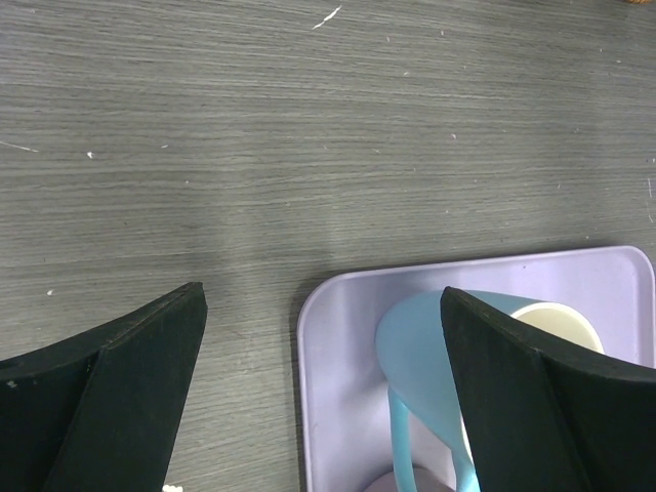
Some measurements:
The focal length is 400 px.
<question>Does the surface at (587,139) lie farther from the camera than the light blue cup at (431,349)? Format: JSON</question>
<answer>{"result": true}</answer>
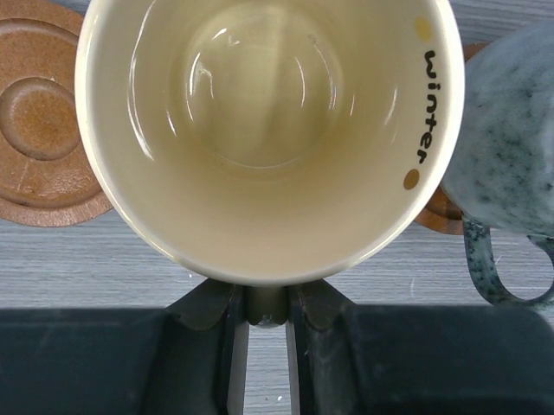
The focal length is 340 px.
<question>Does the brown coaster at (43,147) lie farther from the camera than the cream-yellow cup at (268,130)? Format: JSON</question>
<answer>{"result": true}</answer>
